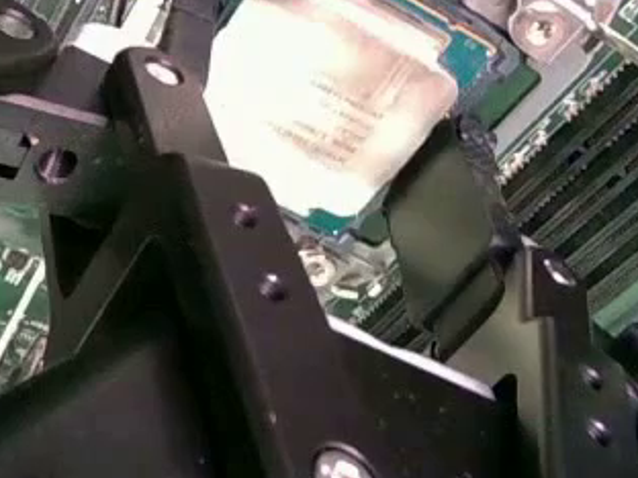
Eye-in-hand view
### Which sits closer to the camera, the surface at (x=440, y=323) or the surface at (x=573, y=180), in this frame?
surface at (x=440, y=323)

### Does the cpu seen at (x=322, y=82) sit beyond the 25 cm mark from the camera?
no

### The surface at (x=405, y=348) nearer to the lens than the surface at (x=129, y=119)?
no

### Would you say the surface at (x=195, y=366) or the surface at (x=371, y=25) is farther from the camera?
surface at (x=371, y=25)

